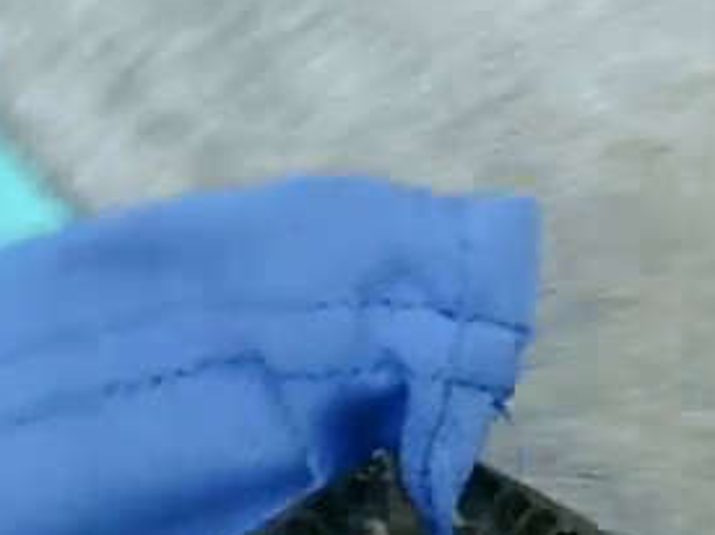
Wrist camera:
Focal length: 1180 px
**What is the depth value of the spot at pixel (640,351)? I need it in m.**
0.210

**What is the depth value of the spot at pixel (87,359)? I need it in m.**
0.155

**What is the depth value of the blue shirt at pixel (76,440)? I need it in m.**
0.156

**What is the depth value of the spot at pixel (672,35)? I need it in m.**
0.203

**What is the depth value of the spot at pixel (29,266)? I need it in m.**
0.153

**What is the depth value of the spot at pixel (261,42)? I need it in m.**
0.201

